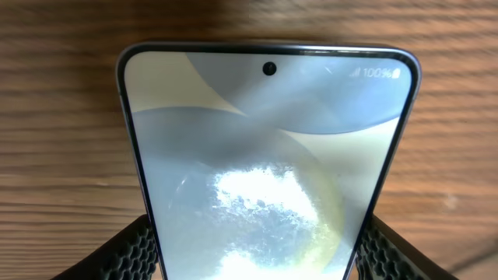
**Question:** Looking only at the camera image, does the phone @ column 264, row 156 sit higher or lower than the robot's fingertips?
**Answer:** higher

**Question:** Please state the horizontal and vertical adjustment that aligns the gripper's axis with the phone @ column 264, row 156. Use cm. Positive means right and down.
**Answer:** (+1, -4)

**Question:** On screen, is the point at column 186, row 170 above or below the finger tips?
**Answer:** above

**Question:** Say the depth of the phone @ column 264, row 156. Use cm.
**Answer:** 7

